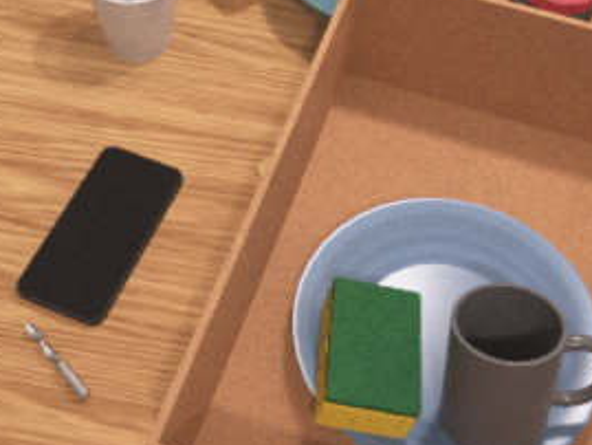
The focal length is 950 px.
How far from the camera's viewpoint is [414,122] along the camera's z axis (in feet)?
2.564

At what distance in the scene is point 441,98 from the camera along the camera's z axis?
0.794m

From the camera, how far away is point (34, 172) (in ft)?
2.415

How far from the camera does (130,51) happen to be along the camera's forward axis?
2.590 ft
